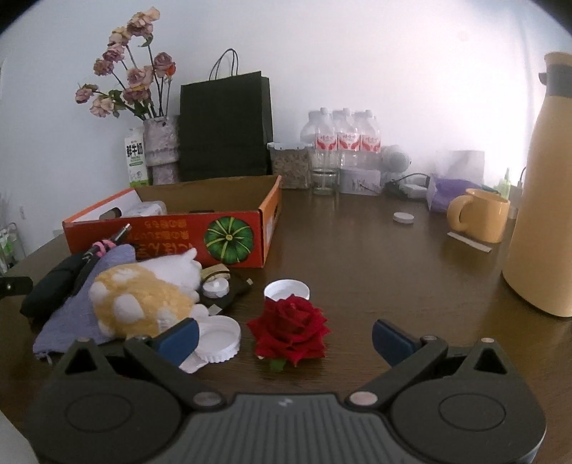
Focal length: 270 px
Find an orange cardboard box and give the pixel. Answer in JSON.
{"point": [171, 232]}
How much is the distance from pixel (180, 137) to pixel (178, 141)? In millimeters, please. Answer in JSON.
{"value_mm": 41}
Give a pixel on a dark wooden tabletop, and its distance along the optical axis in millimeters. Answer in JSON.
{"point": [358, 243], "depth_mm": 379}
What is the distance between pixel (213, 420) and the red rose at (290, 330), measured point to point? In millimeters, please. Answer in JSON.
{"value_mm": 138}
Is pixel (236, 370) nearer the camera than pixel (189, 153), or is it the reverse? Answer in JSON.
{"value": "pixel (236, 370)"}
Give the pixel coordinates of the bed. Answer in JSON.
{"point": null}
